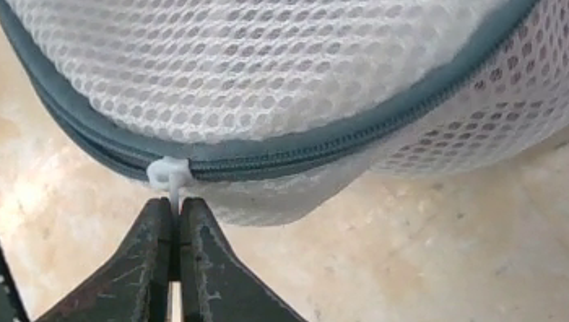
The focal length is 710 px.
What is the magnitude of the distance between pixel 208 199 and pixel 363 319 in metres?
0.11

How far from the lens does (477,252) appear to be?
22.3 cm

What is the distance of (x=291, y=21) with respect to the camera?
0.15 metres

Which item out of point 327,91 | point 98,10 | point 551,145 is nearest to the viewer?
point 327,91

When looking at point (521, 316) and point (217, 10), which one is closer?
point (217, 10)

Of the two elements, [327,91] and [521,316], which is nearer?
[327,91]

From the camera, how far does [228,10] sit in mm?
152

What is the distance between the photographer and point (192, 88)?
148 mm

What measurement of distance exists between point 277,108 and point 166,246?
0.04 metres

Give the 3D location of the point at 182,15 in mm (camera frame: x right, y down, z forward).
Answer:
(-23, -33, 155)

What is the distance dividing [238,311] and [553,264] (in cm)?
15.0

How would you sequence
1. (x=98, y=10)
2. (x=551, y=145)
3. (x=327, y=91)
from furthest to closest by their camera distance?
(x=551, y=145) > (x=98, y=10) > (x=327, y=91)

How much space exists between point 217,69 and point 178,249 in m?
0.05

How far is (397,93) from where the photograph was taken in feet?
0.44

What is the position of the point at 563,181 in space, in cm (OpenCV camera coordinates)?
(7.8, 0.5, 21.1)

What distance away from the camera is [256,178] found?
14.2 cm

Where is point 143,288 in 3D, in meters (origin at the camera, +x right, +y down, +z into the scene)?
(-0.019, 0.017, 0.093)

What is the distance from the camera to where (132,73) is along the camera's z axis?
0.504ft

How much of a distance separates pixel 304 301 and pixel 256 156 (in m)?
0.12

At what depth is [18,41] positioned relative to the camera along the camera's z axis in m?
0.17

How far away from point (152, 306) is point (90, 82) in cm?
8.0

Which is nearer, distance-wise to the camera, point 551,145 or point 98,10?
point 98,10

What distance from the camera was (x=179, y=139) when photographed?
0.14 meters
